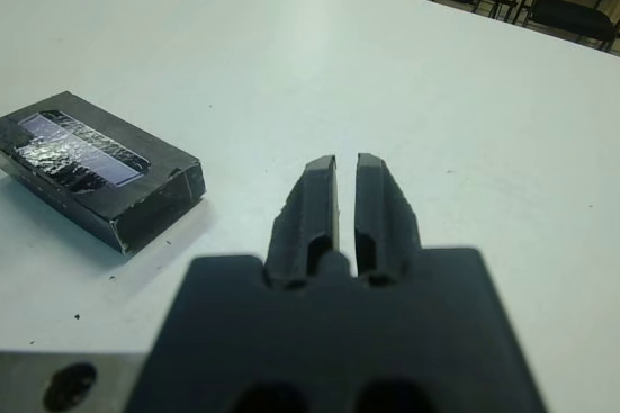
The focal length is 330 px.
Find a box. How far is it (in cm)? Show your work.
Pixel: (109, 174)
Edges: (59, 211), (116, 117)
Size in the image = √((116 - 59)² + (211 - 117)²) = 110 px
Actual size ≈ 6.1 cm
Depth = focal length × actual size / size in the image = 330 × 6.1 / 110 = 18.3 cm
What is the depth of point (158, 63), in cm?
31.3
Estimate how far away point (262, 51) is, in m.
0.358
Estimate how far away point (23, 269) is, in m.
0.158
